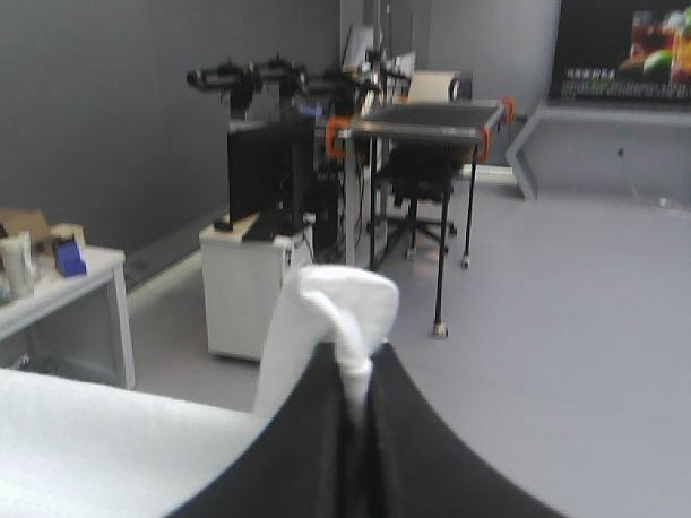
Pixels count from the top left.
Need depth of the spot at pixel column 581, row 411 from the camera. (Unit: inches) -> 88.6 in
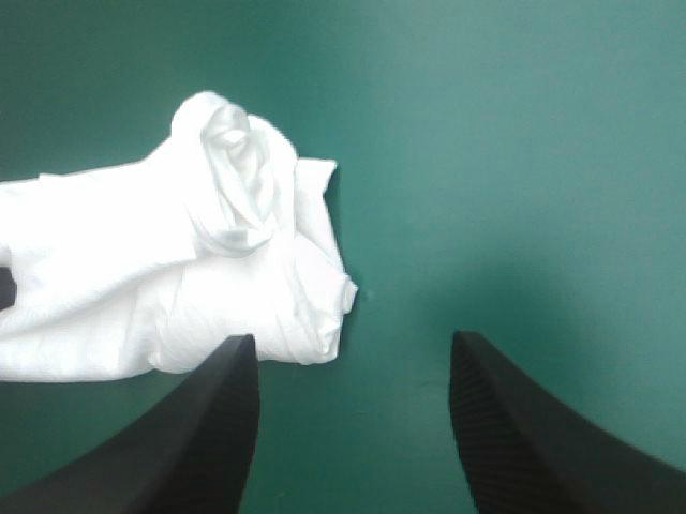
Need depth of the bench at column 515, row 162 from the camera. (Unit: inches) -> 9.4 in
